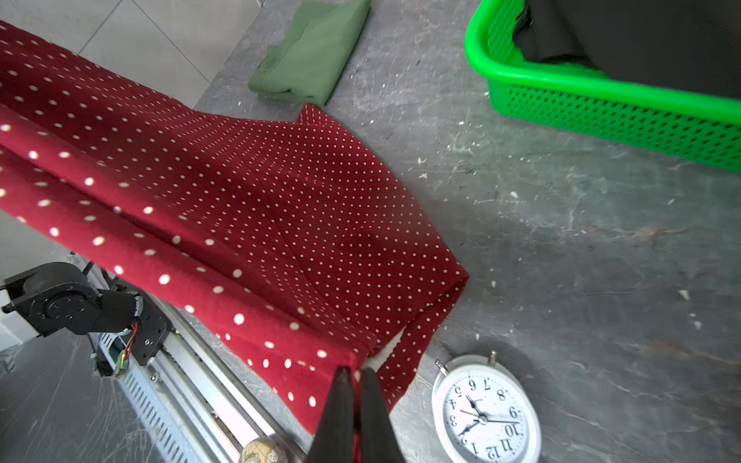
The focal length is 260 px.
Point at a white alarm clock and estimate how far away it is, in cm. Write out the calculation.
Location: (487, 426)
Edges: (434, 417), (531, 404)
Size in the image = √((531 − 434)² + (417 − 404)²) = 98 px
Real size ≈ 7.9 cm
Depth = focal length × real size ÷ size in the image = 260 × 7.9 ÷ 98 = 21.0 cm
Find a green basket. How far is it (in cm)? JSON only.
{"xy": [613, 113], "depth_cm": 25.3}
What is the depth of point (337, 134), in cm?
40.2
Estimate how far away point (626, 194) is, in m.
0.273
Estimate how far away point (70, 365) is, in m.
0.476
